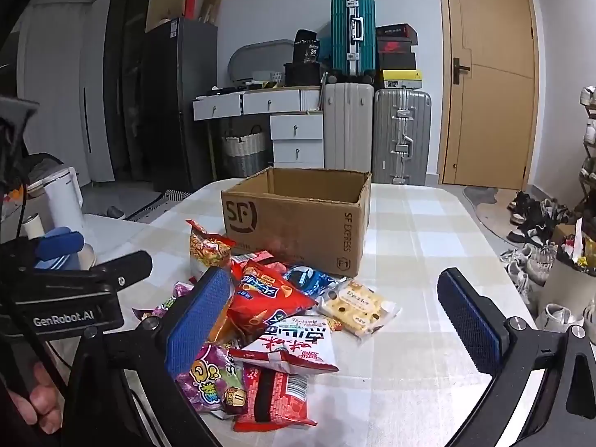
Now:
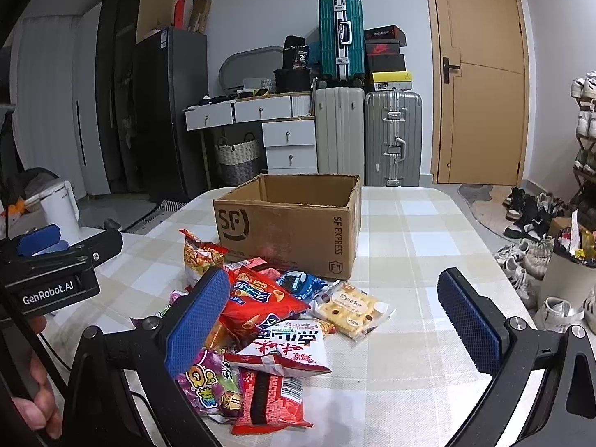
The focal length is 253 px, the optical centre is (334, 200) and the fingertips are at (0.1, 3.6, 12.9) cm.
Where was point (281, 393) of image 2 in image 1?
[286, 390]
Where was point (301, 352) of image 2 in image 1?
[309, 349]
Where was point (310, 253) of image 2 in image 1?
[318, 248]
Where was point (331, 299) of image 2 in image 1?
[338, 296]
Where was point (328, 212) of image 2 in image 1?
[338, 208]
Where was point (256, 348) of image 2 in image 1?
[263, 344]
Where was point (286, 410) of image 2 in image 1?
[290, 408]
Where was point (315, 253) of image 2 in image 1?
[323, 249]
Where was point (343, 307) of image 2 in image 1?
[350, 304]
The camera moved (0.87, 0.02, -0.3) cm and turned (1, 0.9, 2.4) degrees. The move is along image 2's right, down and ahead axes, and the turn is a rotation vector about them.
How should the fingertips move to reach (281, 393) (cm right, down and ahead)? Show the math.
Match in image 1: (286, 390)
Lens distortion: too large to triangulate
Depth by eye: about 15.9 cm
Right of the camera: about -4.3 cm
Down from the camera: about 15.8 cm
From the fingertips = (right, down, depth) - fingertips = (-4.3, 15.8, 15.9) - (0.1, 3.6, 12.9) = (-4.4, 12.2, 3.0) cm
Between the fingers? no
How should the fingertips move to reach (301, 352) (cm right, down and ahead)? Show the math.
Match in image 1: (309, 349)
Lens distortion: too large to triangulate
Depth by eye: about 17.3 cm
Right of the camera: about -2.6 cm
Down from the camera: about 12.0 cm
From the fingertips = (right, down, depth) - fingertips = (-2.6, 12.0, 17.3) - (0.1, 3.6, 12.9) = (-2.7, 8.4, 4.4) cm
Between the fingers? no
